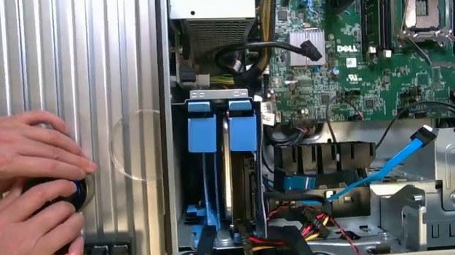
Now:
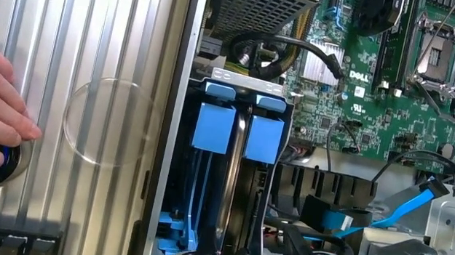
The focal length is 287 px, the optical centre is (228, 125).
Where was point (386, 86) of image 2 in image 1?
[374, 51]
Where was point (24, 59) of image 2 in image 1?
[71, 114]
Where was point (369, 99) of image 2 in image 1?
[363, 67]
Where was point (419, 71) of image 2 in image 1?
[408, 26]
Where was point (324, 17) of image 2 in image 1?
[299, 7]
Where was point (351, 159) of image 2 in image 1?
[361, 125]
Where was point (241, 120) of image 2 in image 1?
[225, 123]
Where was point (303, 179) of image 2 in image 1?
[302, 155]
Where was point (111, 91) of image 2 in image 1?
[138, 120]
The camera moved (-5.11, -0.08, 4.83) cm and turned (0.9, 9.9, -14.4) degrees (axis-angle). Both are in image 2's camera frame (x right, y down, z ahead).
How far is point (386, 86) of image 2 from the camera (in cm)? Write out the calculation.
Match in image 1: (374, 51)
Lens distortion: small
With the camera's turn undone = (374, 51) rotated by (-0.9, -9.9, 14.4) degrees = (328, 91)
Disparity in x = 328 - 386 = -58 px
Pixels from centre = 328 - 228 = 100 px
Depth = (focal length × move right - pixels from centre × move ahead) / disparity = (287 × (-5.11) - 100 × 4.83) / (-58) = (-1466.57 - 483) / (-58) = -1949.57 / (-58) = 33.6 cm
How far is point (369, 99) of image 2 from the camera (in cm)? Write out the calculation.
Match in image 1: (363, 67)
Lens distortion: small
With the camera's turn undone = (363, 67) rotated by (-0.9, -9.9, 14.4) degrees = (315, 102)
Disparity in x = 315 - 369 = -54 px
Pixels from centre = 315 - 228 = 87 px
Depth = (focal length × move right - pixels from centre × move ahead) / disparity = (287 × (-5.11) - 87 × 4.83) / (-54) = (-1466.57 - 420.21) / (-54) = -1886.78 / (-54) = 34.9 cm
